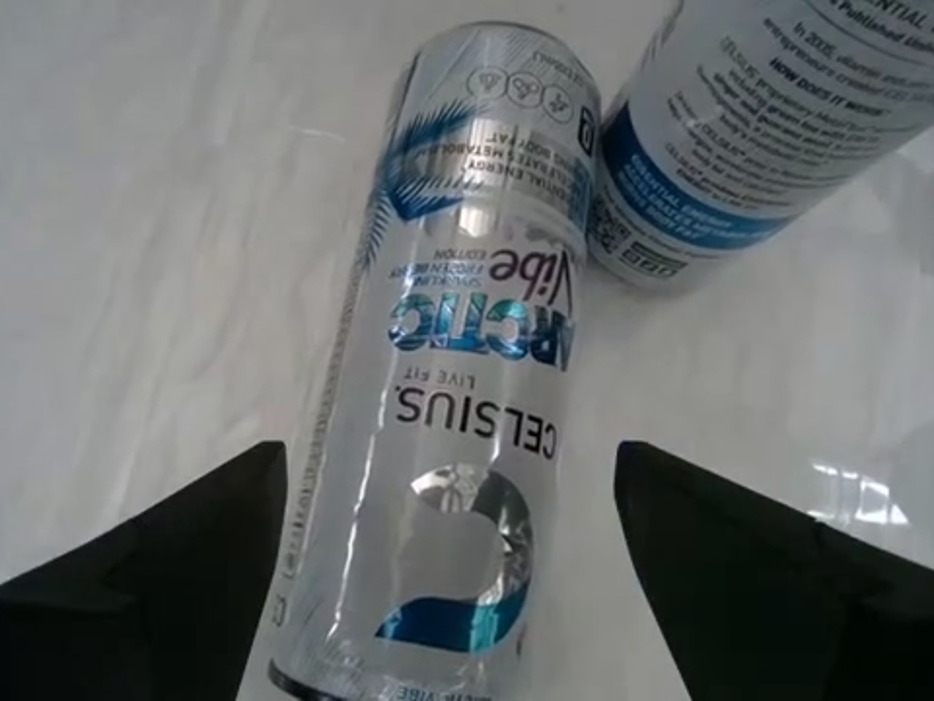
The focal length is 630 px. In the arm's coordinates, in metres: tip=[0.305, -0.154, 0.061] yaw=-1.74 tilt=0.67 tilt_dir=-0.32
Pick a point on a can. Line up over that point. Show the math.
Can: pixel (415, 552)
Spot straight below the gripper: (436, 473)
Gap right in the image: about -0.004 m
Gap up in the image: about -0.015 m
Image right, in the arm's axes = (cos(yaw), sin(yaw)) = (cos(-1.74), sin(-1.74)) = (-0.168, -0.986)
Image up, in the arm's axes = (-sin(yaw), cos(yaw)) = (0.986, -0.168)
Move = gap right * image right + gap up * image up = -0.004 * (-0.168, -0.986) + (-0.015) * (0.986, -0.168) = (-0.014, 0.006) m
New position = tip + move = (0.305, -0.154) + (-0.014, 0.006) = (0.291, -0.148) m
Distance to move = sqrt((-0.014)^2 + 0.006^2) = 0.015 m
Lined up before the move (within 0.02 m)? 0.015 < 0.02, so yes
